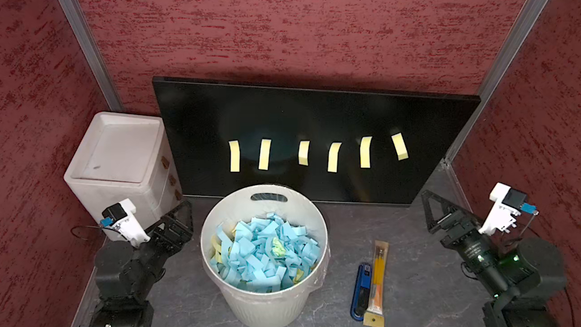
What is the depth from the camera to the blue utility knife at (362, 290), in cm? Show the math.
Real size ≈ 15.0 cm
Edge pixels: (357, 319), (366, 262)
Size in the image = √((366 - 357)² + (319 - 262)²) = 58 px
Focal length ≈ 330 px
Distance = focal length · real size / size in the image = 330 · 15.0 / 58 = 85.3 cm
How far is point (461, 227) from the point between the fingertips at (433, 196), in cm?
10.0
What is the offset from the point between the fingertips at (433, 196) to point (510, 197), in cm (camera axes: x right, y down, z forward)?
8.0, -0.3, -9.7
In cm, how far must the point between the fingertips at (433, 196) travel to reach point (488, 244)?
12.8
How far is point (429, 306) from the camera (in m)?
0.88
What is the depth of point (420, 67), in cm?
99.4
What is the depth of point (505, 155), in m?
0.97
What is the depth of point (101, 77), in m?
0.99
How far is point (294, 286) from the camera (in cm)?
60.1
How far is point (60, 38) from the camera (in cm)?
83.0
